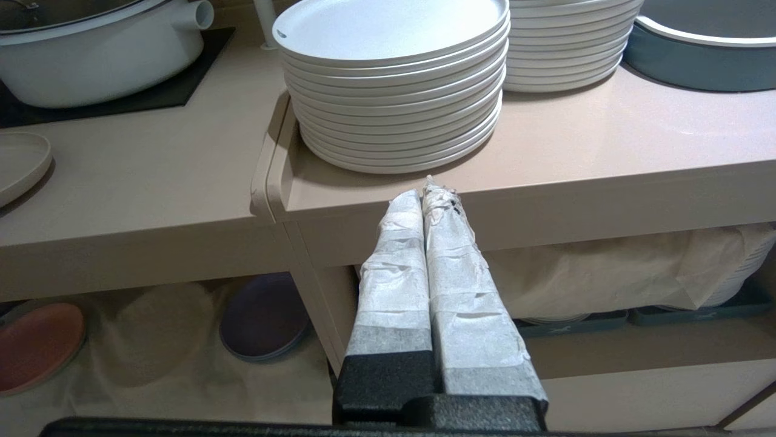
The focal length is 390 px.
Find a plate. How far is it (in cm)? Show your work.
Pixel: (335, 32)
Endpoints: (273, 33), (491, 33)
Span in the image = 491 - 273 = 218 px
Real span ≈ 20.2 cm
Depth = focal length * real span / span in the image = 390 * 20.2 / 218 = 36.1 cm
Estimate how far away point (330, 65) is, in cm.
32.3
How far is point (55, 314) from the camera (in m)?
0.842
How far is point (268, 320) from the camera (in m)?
0.765
